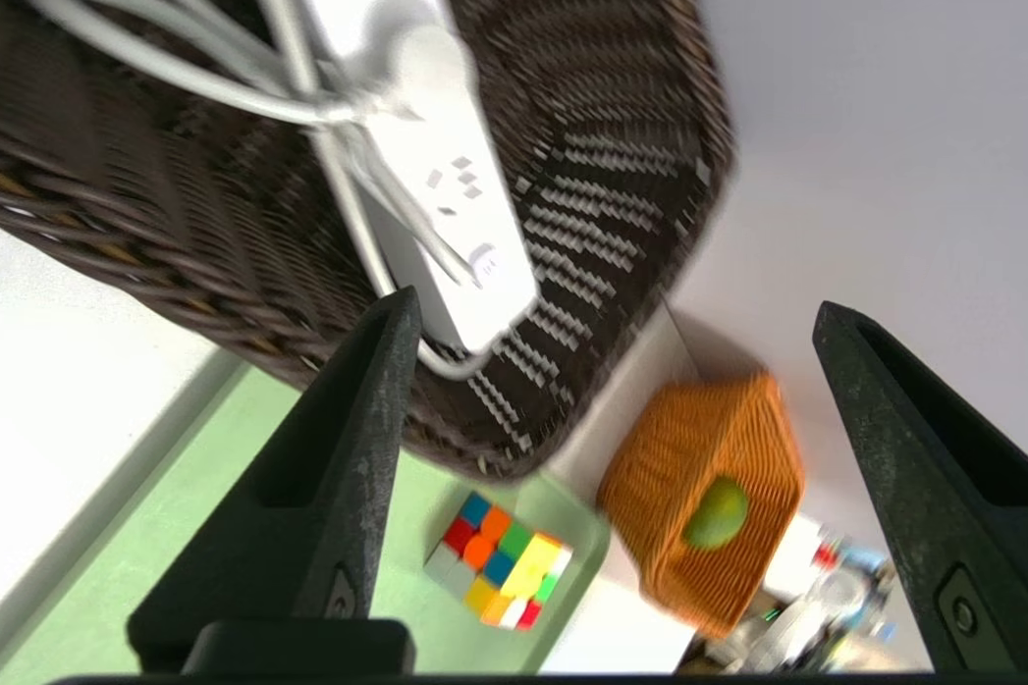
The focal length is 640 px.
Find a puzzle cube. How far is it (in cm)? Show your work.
Pixel: (497, 563)
Edges: (444, 536), (548, 597)
Size in the image = sqrt((548 - 444)^2 + (597 - 536)^2) = 121 px
Physical size: about 7.6 cm
Distance = focal length * physical size / size in the image = 640 * 7.6 / 121 = 40.2 cm
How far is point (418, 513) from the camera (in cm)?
37.1
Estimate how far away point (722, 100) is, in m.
0.278
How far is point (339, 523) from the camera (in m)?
0.076
